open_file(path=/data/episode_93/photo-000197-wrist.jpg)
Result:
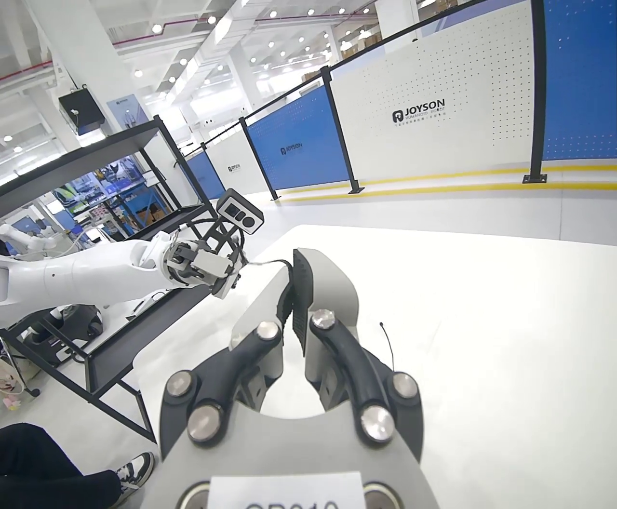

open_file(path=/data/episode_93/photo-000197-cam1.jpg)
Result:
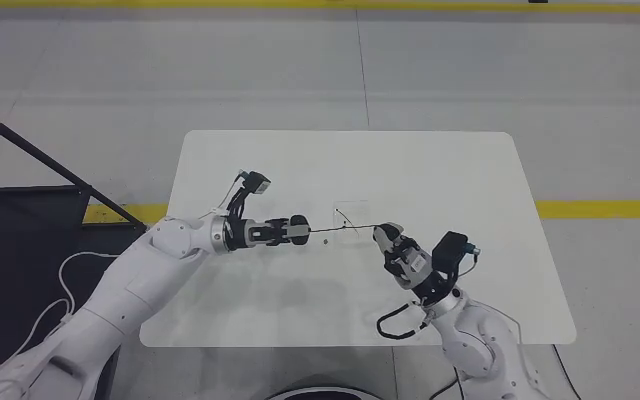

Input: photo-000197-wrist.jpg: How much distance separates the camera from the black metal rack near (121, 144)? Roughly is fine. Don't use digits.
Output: Eight hundred twenty-four millimetres.
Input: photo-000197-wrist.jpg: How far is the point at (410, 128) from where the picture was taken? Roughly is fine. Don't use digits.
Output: One thousand five hundred eighty-seven millimetres.
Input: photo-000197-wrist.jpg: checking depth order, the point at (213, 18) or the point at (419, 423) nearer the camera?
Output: The point at (419, 423).
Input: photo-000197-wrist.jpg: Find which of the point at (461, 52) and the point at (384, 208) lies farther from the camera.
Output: The point at (384, 208).
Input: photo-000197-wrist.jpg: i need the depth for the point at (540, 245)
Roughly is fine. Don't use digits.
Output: Three hundred forty-nine millimetres.
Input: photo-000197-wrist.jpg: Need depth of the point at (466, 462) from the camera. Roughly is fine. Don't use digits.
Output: One hundred ninety-four millimetres.
